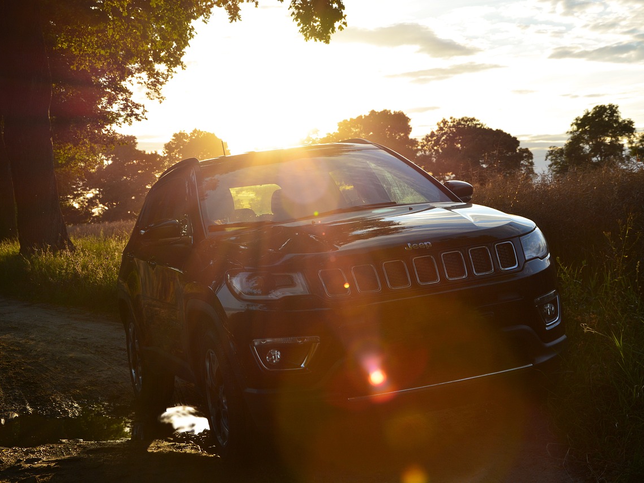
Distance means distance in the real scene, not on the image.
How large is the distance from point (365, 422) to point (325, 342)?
1.49 feet

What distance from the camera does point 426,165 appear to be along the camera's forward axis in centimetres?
7251

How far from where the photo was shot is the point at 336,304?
3506mm

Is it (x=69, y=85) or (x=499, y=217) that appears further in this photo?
(x=69, y=85)

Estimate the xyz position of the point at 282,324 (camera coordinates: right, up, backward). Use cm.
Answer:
(-19, -41, -353)

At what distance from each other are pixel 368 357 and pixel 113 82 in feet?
91.9

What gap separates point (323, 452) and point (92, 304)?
8.80m

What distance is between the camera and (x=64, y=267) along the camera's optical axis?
14.7m

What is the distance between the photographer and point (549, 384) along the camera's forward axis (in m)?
4.36

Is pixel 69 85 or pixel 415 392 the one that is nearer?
pixel 415 392

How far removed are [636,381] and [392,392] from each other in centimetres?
160

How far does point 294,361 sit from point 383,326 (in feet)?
1.54

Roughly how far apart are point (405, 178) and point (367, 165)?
1.14ft

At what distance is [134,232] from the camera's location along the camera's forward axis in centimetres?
651

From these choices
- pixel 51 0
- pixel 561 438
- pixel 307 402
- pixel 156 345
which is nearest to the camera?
pixel 307 402

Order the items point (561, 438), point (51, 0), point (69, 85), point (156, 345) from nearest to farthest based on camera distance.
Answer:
point (561, 438) < point (156, 345) < point (51, 0) < point (69, 85)

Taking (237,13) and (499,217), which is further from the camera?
(237,13)

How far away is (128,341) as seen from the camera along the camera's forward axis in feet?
21.8

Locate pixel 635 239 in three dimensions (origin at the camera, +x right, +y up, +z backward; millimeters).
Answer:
(3211, 23, -7348)

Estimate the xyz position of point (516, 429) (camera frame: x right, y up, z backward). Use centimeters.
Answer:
(122, -118, -450)

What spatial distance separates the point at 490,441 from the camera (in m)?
4.34

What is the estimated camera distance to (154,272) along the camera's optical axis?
210 inches

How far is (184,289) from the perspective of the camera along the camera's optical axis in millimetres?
4483
